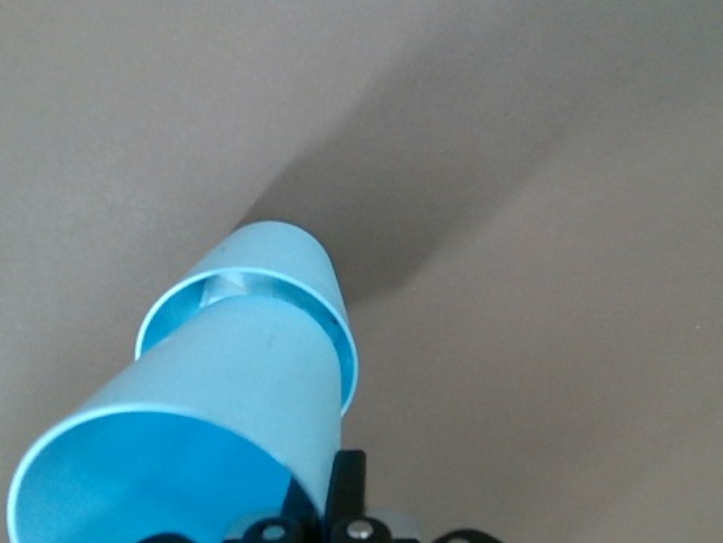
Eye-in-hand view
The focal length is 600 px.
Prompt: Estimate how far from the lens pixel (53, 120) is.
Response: approx. 25.0 centimeters

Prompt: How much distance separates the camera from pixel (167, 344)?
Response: approx. 16.2 centimeters

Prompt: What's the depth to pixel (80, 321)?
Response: approx. 28.2 centimeters

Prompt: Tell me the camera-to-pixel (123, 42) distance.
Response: approx. 24.1 centimeters

